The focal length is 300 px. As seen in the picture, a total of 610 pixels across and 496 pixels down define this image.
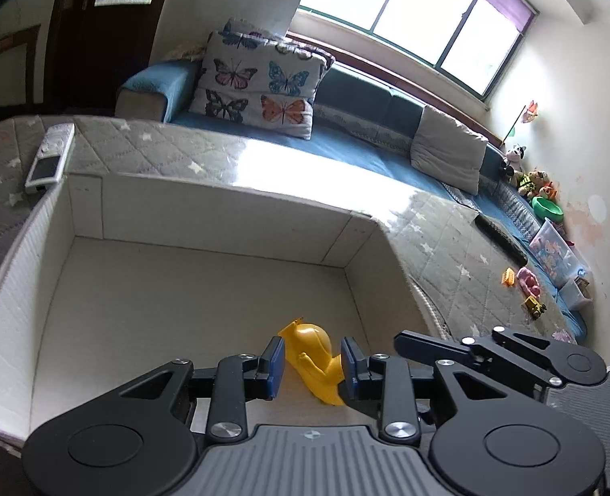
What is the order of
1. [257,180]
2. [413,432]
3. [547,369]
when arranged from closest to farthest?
[413,432], [547,369], [257,180]

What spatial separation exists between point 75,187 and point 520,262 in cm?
75.3

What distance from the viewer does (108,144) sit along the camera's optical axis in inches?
13.11

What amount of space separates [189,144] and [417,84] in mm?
2445

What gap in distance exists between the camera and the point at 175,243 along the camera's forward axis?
245mm

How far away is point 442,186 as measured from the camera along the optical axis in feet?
5.732

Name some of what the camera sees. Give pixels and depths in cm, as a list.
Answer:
- pink toy (528,280): 47.6 cm
- butterfly cushion (262,85): 130.2 cm
- black remote (500,238): 56.8 cm
- small yellow truck (535,306): 41.3 cm
- yellow toy snail (311,360): 18.2 cm
- white cardboard box (230,207): 23.6 cm

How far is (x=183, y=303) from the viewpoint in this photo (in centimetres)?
21.5

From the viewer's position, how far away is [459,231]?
1.686ft

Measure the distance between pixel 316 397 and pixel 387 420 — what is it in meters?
0.147

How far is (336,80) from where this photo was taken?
154.5cm

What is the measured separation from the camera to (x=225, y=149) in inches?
16.30

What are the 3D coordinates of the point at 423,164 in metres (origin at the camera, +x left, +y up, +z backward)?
(-0.757, 0.553, -1.774)

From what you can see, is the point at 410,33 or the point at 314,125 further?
the point at 410,33

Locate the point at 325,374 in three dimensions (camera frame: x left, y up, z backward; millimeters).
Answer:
(-13, -81, -181)

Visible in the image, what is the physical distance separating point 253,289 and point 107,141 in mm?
314

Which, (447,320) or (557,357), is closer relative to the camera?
(557,357)

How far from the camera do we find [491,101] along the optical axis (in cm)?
231.9
